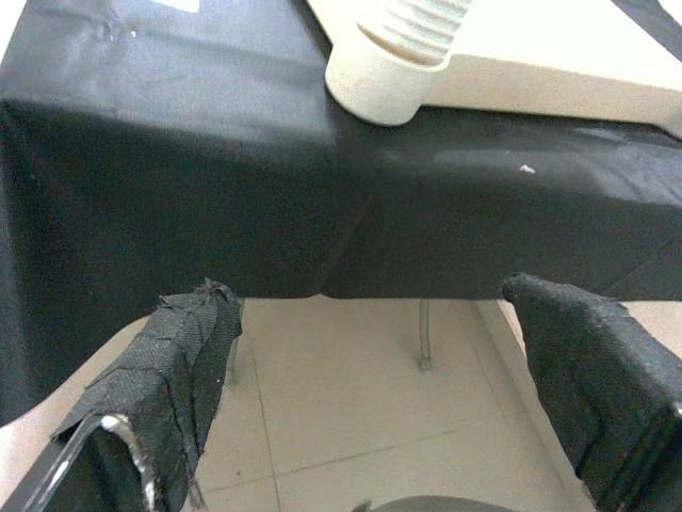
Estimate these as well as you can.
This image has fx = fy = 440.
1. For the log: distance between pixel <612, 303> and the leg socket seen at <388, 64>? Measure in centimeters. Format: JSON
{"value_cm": 15.8}
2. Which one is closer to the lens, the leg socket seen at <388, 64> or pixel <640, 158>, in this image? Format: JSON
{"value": "leg socket seen at <388, 64>"}
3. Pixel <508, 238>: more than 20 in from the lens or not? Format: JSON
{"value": false}
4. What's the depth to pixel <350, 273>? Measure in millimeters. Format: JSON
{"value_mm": 263}
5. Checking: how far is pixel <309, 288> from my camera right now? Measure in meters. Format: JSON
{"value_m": 0.266}
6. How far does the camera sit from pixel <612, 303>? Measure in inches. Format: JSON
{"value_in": 3.1}
